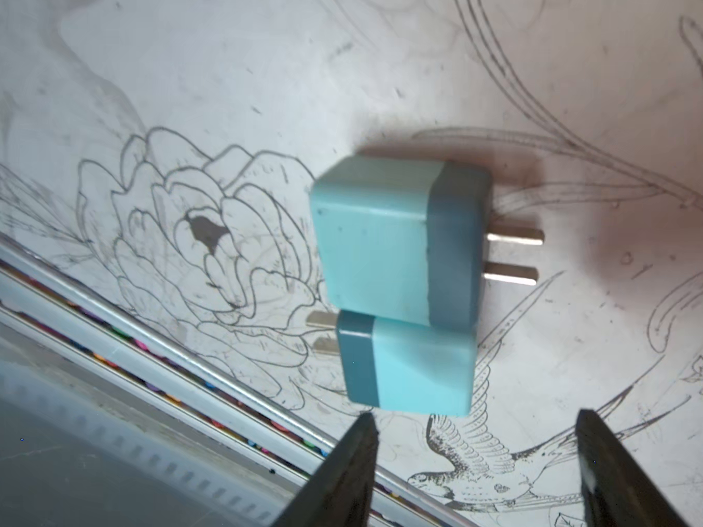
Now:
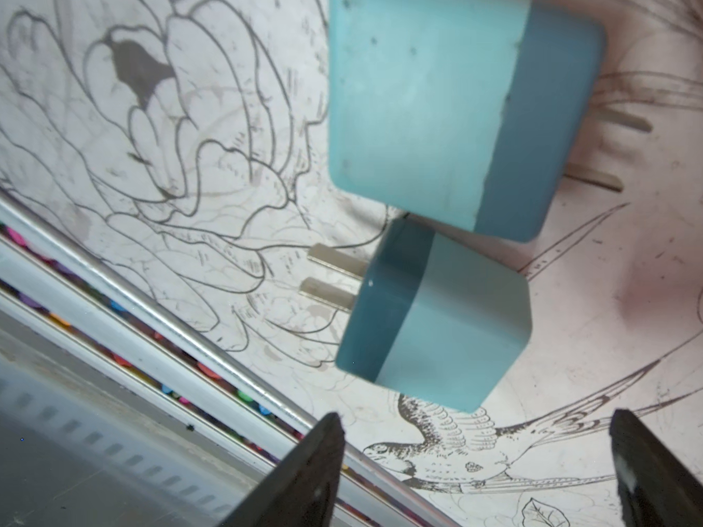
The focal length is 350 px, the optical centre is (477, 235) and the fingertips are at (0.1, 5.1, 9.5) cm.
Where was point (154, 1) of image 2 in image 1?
[212, 192]
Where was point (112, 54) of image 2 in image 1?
[190, 225]
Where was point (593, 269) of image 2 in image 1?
[552, 321]
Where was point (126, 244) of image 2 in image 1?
[212, 341]
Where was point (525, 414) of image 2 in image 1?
[532, 440]
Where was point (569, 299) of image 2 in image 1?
[540, 345]
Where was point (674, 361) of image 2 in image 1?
[646, 386]
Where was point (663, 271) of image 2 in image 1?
[610, 316]
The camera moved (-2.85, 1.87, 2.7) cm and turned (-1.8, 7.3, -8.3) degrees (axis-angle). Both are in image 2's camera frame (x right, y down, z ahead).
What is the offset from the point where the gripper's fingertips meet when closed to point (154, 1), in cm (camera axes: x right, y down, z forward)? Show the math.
Match in image 1: (212, 192)
Lens distortion: small, but non-square pixels can throw off triangulation
Estimated depth ≈ 8.0 cm
Right of the camera ≈ -7.4 cm
Down from the camera ≈ -5.0 cm
Offset = (right, down, depth) - fingertips = (-7.4, -5.0, 8.0) - (0.1, 5.1, 9.5) = (-7.5, -10.1, -1.5) cm
Would the fingertips close on that exact spot? no
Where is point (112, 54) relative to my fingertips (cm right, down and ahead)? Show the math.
Match in image 1: (190, 225)
Lens distortion: small, but non-square pixels can throw off triangulation
Estimated depth ≈ 8.7 cm
Right of the camera ≈ -9.2 cm
Down from the camera ≈ -4.2 cm
Offset = (right, down, depth) - fingertips = (-9.2, -4.2, 8.7) - (0.1, 5.1, 9.5) = (-9.3, -9.3, -0.8) cm
Would the fingertips close on that exact spot? no
